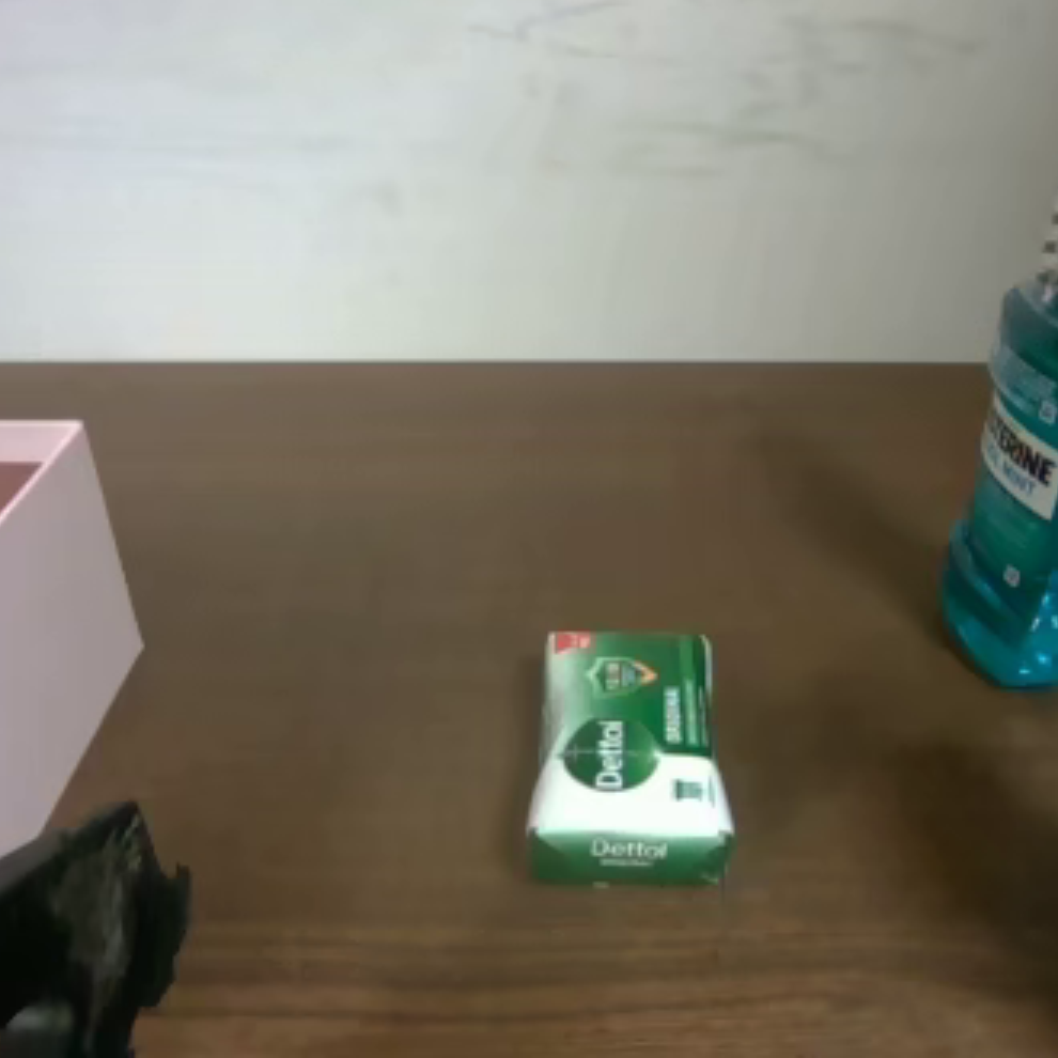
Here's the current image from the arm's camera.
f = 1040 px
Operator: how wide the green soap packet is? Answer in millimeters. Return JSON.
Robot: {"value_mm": 49}
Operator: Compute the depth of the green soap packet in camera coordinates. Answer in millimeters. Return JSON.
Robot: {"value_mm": 289}
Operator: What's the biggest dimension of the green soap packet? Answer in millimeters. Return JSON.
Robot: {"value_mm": 79}
